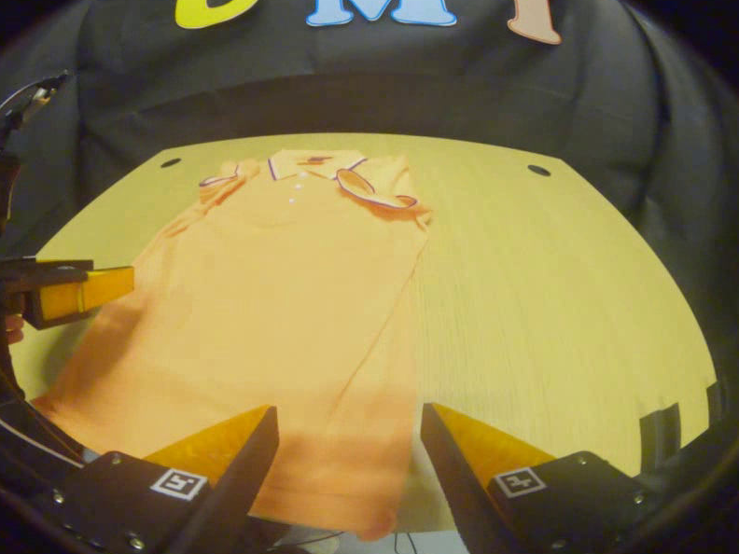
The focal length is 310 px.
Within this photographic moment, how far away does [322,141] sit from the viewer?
0.596 m

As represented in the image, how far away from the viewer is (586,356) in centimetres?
22.5

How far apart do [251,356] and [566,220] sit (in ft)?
1.559

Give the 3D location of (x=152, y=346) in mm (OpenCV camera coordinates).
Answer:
(-198, 71, 214)

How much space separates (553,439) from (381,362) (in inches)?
6.52

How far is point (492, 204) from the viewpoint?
407 millimetres

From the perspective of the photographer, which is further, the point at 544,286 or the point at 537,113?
the point at 537,113

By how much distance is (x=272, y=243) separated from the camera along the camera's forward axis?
321 millimetres

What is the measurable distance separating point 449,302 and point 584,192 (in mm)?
480

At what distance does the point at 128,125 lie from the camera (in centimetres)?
56.0

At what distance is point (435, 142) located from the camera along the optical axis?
61.1 centimetres

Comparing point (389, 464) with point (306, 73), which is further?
point (306, 73)

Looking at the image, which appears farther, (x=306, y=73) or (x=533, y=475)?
(x=306, y=73)

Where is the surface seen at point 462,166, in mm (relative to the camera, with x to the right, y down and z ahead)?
(176, -234, 507)

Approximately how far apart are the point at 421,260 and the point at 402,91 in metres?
0.517

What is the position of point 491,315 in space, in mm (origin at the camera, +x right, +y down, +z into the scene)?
(114, 40, 261)

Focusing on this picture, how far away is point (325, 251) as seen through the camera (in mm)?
313

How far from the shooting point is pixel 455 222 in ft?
1.204

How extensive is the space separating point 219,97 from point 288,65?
0.661 feet

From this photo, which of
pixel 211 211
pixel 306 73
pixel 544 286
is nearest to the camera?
pixel 544 286

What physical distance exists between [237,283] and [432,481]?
262mm

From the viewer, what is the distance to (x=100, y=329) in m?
0.217

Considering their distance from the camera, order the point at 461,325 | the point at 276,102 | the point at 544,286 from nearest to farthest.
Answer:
the point at 461,325
the point at 544,286
the point at 276,102
